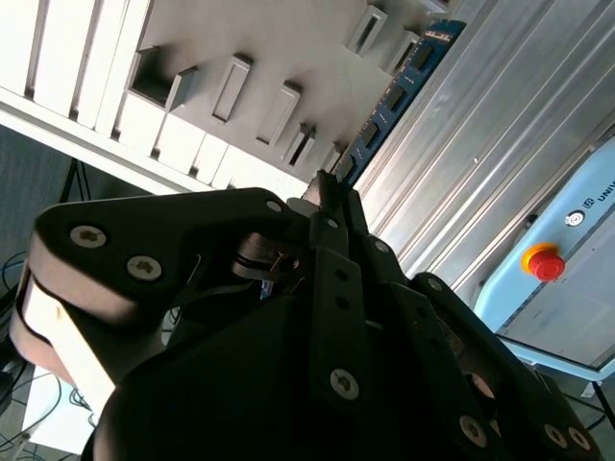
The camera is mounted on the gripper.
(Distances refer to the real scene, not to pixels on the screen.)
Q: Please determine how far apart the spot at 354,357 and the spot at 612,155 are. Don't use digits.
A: fourteen inches
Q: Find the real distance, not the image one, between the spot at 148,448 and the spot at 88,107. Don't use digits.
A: fifteen inches
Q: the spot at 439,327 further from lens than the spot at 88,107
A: no
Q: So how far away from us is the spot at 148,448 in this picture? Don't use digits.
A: two inches
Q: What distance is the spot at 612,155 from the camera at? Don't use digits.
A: thirteen inches
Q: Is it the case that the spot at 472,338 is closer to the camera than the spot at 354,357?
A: no
